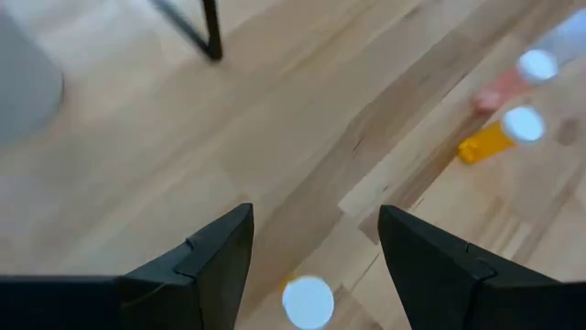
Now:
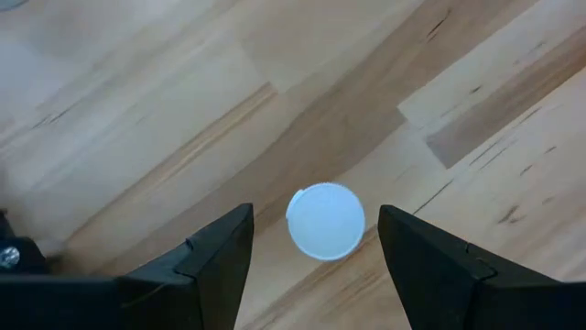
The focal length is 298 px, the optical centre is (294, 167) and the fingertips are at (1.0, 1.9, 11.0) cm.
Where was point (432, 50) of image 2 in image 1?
[356, 164]
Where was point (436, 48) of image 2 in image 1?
[359, 162]
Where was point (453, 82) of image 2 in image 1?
[371, 185]
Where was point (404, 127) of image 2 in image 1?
[343, 220]
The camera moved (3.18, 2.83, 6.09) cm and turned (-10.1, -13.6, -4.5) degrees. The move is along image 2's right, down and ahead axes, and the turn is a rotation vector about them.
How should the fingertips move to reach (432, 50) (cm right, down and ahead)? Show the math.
Same point in image 1: (356, 164)
Lens distortion: small
With the camera's turn undone = (356, 164) rotated by (10.1, 13.6, 4.5) degrees = (439, 117)
Parallax in y = 117 − 50 = 67 px
Pixels from centre = 117 − 167 = -50 px
Depth = (focal length × move down − pixels from centre × move ahead) ÷ parallax = (298 × 2.83 − (-50) × 6.09) ÷ 67 = (843.34 − (-304.5)) ÷ 67 = 1147.84 ÷ 67 = 17.1 cm
Right of the camera = (x − centre x) × depth ÷ focal length = (432 − 294) × 17.1 ÷ 298 = 7.9 cm
Down from the camera = (y − centre y) × depth ÷ focal length = (50 − 167) × 17.1 ÷ 298 = -6.7 cm
Offset = (right, down, depth) − fingertips = (7.9, -6.7, 17.1) − (1.0, 1.9, 11.0) = (6.9, -8.6, 6.1) cm
Between the fingers? no
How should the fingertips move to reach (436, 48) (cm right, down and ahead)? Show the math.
Same point in image 1: (359, 162)
Lens distortion: small
With the camera's turn undone = (359, 162) rotated by (10.1, 13.6, 4.5) degrees = (443, 114)
Parallax in y = 114 − 48 = 66 px
Pixels from centre = 114 − 167 = -53 px
Depth = (focal length × move down − pixels from centre × move ahead) ÷ parallax = (298 × 2.83 − (-53) × 6.09) ÷ 66 = (843.34 − (-322.77)) ÷ 66 = 1166.11 ÷ 66 = 17.7 cm
Right of the camera = (x − centre x) × depth ÷ focal length = (436 − 294) × 17.7 ÷ 298 = 8.4 cm
Down from the camera = (y − centre y) × depth ÷ focal length = (48 − 167) × 17.7 ÷ 298 = -7.1 cm
Offset = (right, down, depth) − fingertips = (8.4, -7.1, 17.7) − (1.0, 1.9, 11.0) = (7.4, -9.0, 6.7) cm
Between the fingers? no
